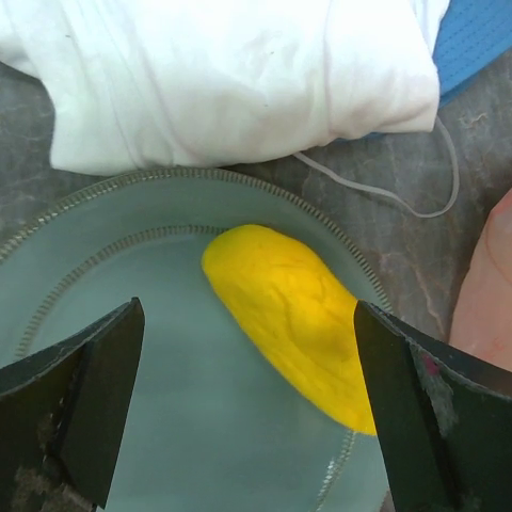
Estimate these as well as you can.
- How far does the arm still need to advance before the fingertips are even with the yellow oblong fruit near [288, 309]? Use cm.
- Still 1.4 cm.
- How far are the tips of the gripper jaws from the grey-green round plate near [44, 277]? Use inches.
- About 3.8 in.
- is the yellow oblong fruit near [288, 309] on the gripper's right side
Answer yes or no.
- yes
